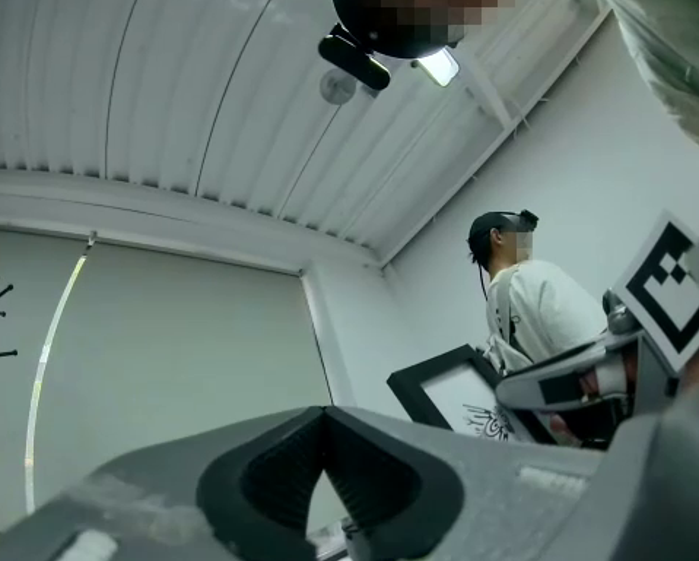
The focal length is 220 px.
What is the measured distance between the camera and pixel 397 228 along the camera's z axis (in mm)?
2291

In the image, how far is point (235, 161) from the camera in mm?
1333

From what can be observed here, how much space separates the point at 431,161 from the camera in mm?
1826

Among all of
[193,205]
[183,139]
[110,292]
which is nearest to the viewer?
[110,292]

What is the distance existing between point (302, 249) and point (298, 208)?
35.9 centimetres

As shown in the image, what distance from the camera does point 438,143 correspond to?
1711 millimetres

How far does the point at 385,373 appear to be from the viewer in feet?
5.056

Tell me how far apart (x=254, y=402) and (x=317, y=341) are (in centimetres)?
66.9

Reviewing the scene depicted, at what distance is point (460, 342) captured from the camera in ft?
5.942

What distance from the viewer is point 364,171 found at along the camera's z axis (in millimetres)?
1732

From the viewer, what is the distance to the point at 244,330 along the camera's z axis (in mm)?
1301

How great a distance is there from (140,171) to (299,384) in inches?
74.55

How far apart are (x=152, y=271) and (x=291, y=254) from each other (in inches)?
43.33

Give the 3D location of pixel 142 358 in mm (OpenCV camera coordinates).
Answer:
(-1064, 405, 797)

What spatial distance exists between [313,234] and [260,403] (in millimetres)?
1478

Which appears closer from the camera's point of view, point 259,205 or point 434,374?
point 434,374

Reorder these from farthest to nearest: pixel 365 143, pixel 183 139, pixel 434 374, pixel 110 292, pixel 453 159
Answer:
1. pixel 453 159
2. pixel 365 143
3. pixel 183 139
4. pixel 110 292
5. pixel 434 374

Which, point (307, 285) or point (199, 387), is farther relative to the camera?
point (307, 285)

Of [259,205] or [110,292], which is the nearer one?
[110,292]

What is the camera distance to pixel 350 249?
224.4 cm

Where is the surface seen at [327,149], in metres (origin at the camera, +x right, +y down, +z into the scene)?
(-0.138, -0.970, 1.500)

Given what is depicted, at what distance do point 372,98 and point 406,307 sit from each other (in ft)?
6.024

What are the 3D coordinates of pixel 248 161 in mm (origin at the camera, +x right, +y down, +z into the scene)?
(-695, -872, 1372)
